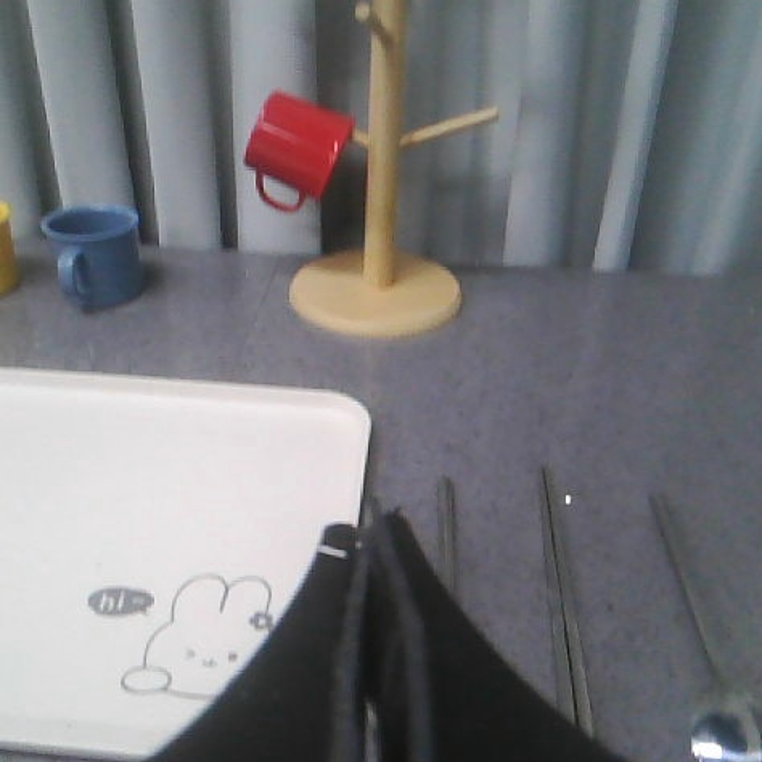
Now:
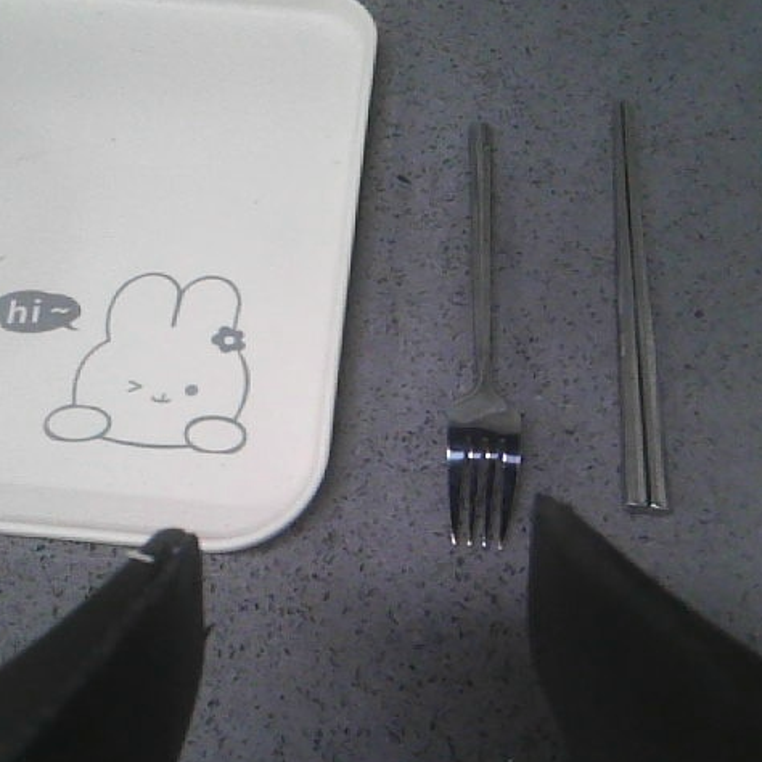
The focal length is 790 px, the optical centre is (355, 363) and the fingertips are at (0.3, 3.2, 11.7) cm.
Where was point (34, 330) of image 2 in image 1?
[118, 614]
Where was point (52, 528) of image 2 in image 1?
[123, 756]
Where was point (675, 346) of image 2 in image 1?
[594, 629]
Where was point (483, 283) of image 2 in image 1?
[449, 584]
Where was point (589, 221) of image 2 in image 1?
[525, 542]
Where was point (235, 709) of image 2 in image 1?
out of view
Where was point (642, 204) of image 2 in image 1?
[562, 532]
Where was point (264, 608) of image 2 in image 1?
out of view
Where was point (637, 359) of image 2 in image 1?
[565, 638]
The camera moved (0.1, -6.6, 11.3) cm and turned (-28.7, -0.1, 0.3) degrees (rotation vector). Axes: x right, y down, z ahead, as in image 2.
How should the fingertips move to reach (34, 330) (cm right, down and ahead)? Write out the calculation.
Match in image 1: (118, 614)
Lens distortion: small
Without the rotation = (118, 614) rotated by (28.7, 0.1, -0.3) degrees = (127, 210)
Disparity in y = 210 - 330 = -120 px
Pixels from centre = 210 - 363 = -153 px
Depth = (focal length * move down - pixels from centre * move ahead) / disparity = (790 * (-6.6) - (-153) * 11.3) / (-120) = (-5214 - (-1728.9)) / (-120) = -3485.1 / (-120) = 29.0 cm
Right of the camera = (x - centre x) * depth / focal length = (34 - 355) * 29.0 / 790 = -11.8 cm
Down from the camera = (y - centre y) * depth / focal length = (330 - 363) * 29.0 / 790 = -1.2 cm
Offset = (right, down, depth) - fingertips = (-11.8, -1.2, 29.0) - (0.3, 3.2, 11.7) = (-12.1, -4.4, 17.3) cm
Is that point where the fingertips would close? no
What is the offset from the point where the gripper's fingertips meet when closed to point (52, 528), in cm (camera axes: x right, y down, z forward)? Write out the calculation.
Match in image 1: (123, 756)
Lens distortion: small
Without the rotation = (123, 756) rotated by (28.7, 0.1, -0.3) degrees = (149, 333)
Disparity in y = 333 - 528 = -195 px
Pixels from centre = 333 - 363 = -30 px
Depth = (focal length * move down - pixels from centre * move ahead) / disparity = (790 * (-6.6) - (-30) * 11.3) / (-195) = (-5214 - (-339)) / (-195) = -4875 / (-195) = 25.0 cm
Right of the camera = (x - centre x) * depth / focal length = (52 - 355) * 25.0 / 790 = -9.6 cm
Down from the camera = (y - centre y) * depth / focal length = (528 - 363) * 25.0 / 790 = 5.2 cm
Offset = (right, down, depth) - fingertips = (-9.6, 5.2, 25.0) - (0.3, 3.2, 11.7) = (-9.9, 2.0, 13.3) cm
Is that point where the fingertips would close? no
